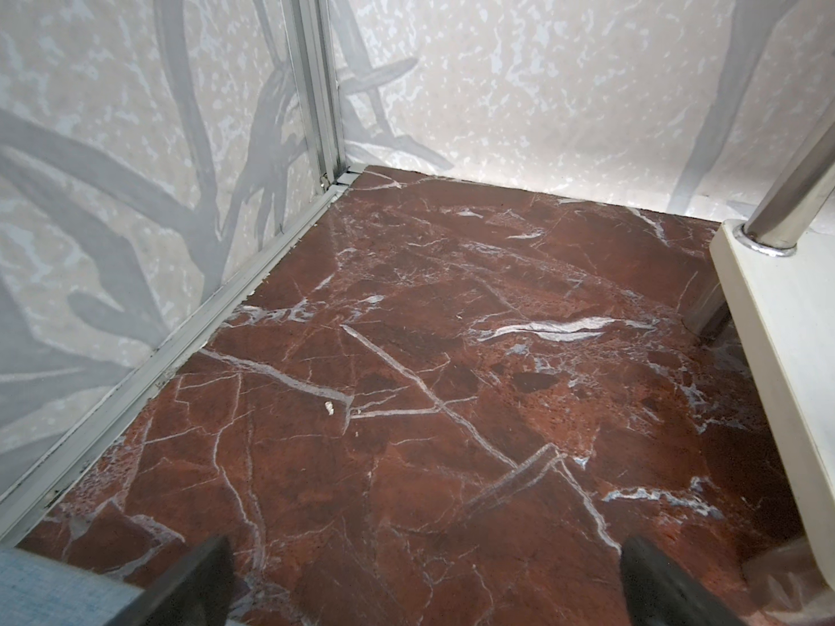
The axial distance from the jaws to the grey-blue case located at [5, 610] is 13 mm.
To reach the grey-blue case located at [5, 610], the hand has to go left.
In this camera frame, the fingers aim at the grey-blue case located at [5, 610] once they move down.
